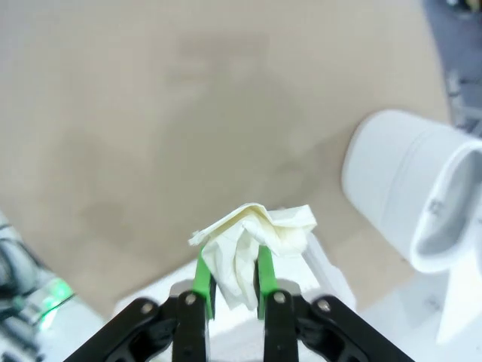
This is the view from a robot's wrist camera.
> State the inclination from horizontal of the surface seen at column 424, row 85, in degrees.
0 deg
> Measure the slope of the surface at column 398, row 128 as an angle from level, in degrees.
89 deg
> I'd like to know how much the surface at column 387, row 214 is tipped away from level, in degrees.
90 deg
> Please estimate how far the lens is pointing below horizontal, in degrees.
66 deg
